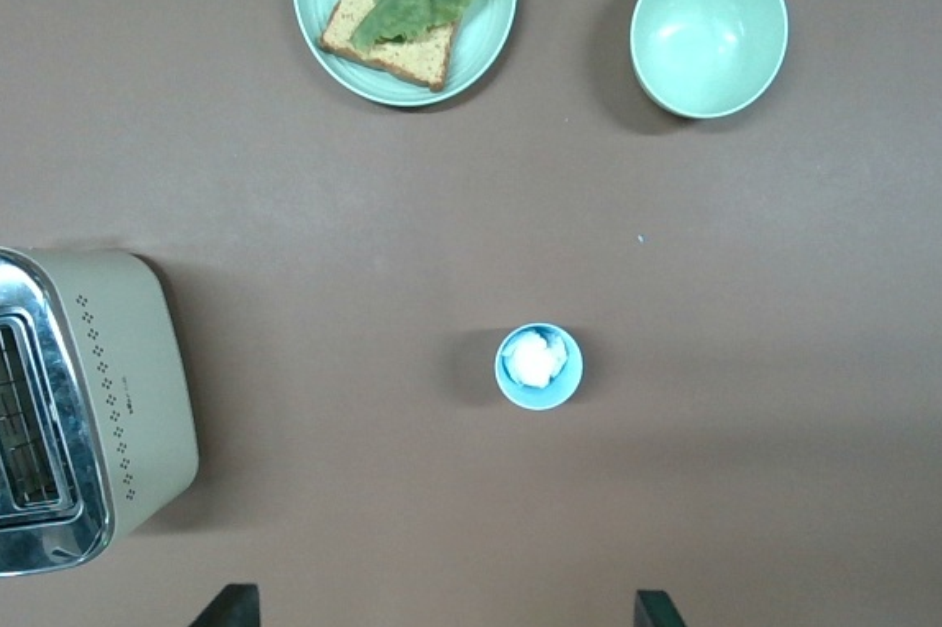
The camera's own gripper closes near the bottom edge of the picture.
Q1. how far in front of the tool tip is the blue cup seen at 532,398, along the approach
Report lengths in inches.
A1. 17.0 inches

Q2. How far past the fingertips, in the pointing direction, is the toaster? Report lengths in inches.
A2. 12.1 inches

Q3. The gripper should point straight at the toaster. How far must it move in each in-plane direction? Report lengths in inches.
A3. left: 11.7 inches, then up: 1.4 inches

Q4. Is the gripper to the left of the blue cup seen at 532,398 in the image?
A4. yes

